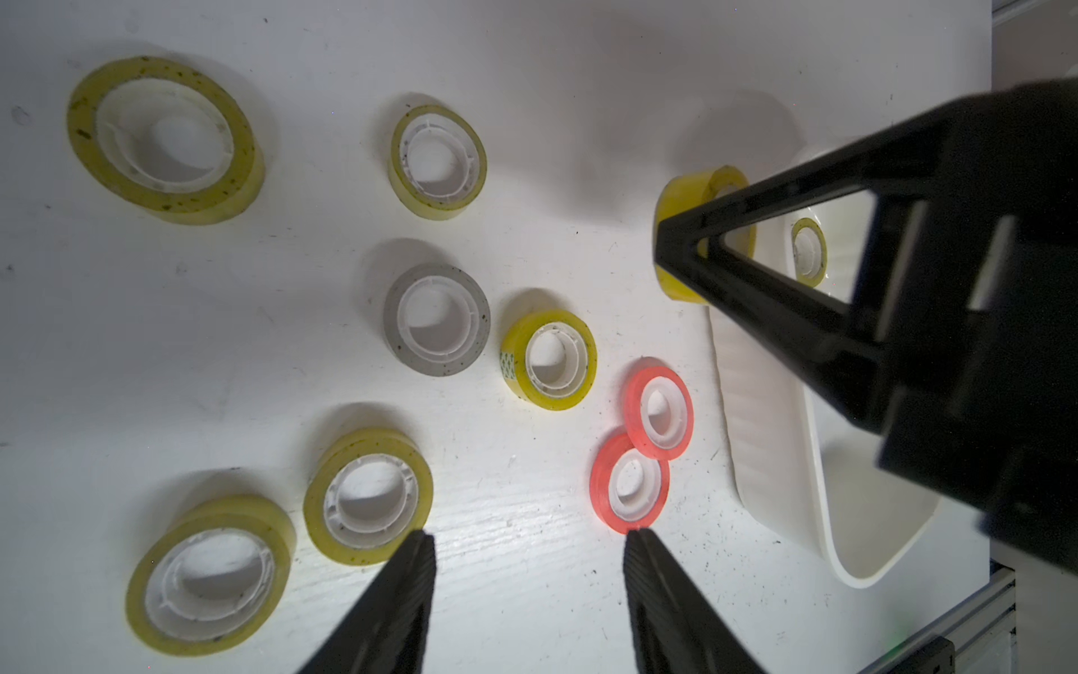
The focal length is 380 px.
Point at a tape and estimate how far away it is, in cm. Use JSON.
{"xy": [211, 574], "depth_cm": 14.3}
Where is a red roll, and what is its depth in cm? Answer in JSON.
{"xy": [626, 513], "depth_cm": 22.0}
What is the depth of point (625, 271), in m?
0.229
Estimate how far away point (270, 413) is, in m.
0.152
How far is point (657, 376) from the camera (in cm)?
22.7
